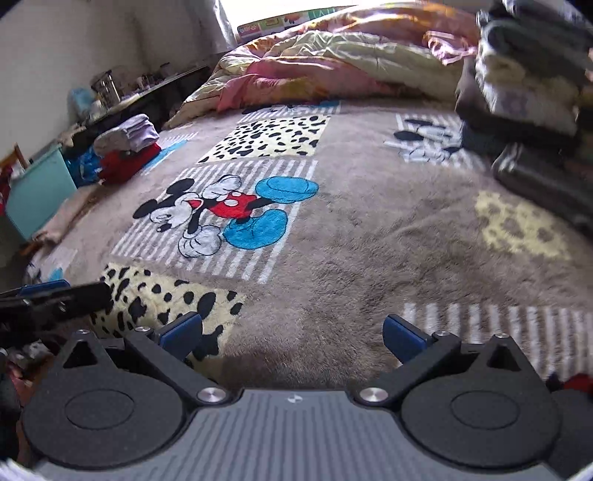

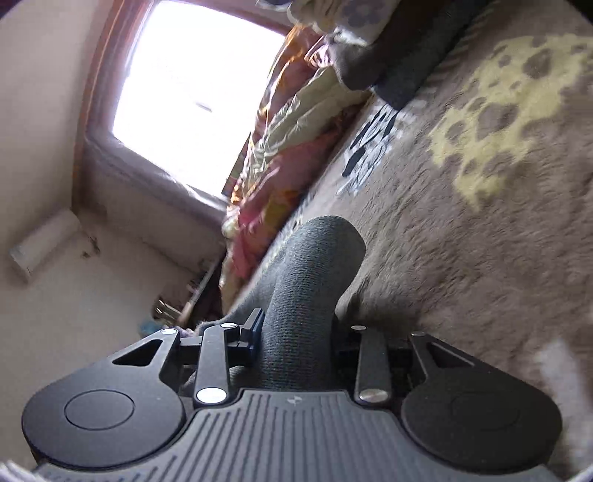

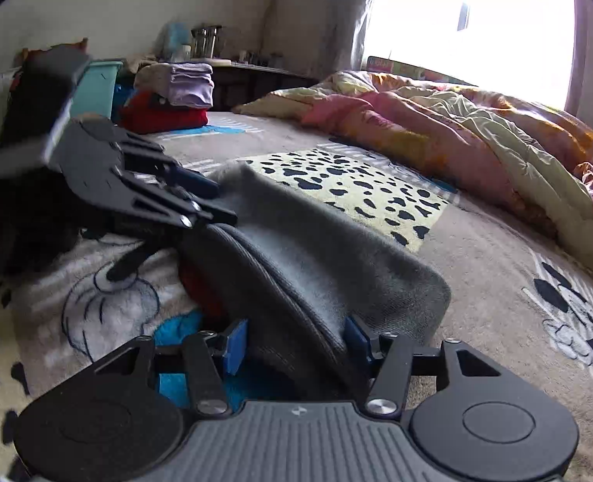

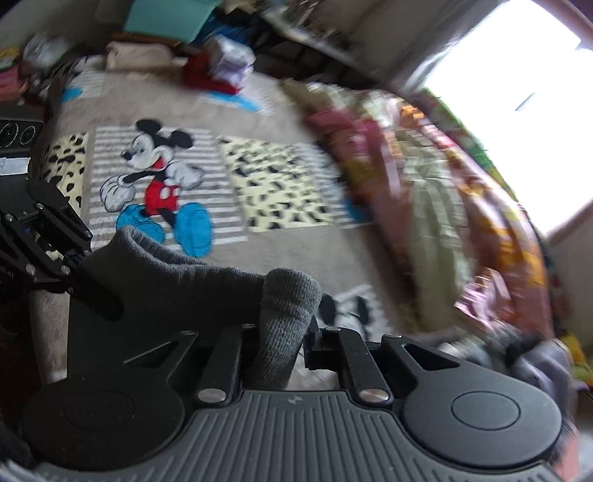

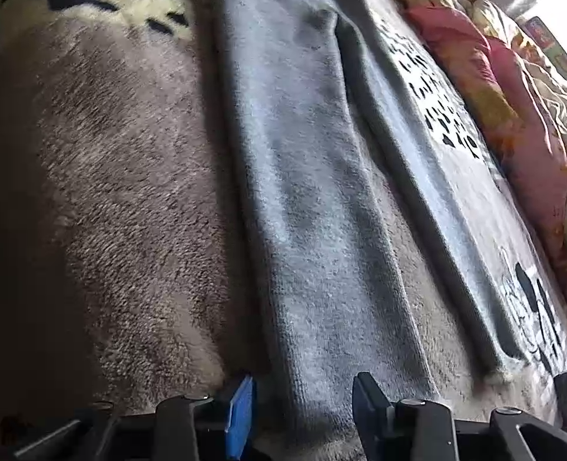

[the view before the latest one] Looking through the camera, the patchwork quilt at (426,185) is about 79 centimetres away.
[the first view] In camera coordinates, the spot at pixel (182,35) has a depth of 154 centimetres.
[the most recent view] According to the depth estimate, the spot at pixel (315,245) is 20 centimetres from the camera.
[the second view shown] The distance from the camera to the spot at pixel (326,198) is 48 centimetres.
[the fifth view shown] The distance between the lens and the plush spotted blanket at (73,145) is 15 centimetres.
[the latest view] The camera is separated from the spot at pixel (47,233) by 13 centimetres.
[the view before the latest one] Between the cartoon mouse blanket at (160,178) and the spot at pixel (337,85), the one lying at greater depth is the spot at pixel (337,85).
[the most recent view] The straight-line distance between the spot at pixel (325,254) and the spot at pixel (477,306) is 14 centimetres.
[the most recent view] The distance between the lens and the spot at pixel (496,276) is 40 centimetres.
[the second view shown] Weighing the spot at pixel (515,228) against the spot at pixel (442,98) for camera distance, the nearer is the spot at pixel (515,228).
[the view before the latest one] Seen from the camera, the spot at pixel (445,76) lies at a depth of 138 centimetres.
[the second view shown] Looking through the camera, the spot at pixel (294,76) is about 81 centimetres away.
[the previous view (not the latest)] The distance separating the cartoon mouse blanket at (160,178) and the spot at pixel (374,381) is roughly 55 centimetres.
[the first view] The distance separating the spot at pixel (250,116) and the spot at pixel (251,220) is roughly 58 centimetres.
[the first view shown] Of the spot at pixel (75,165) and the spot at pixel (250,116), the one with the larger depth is the spot at pixel (75,165).
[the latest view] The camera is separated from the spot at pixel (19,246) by 12 centimetres.
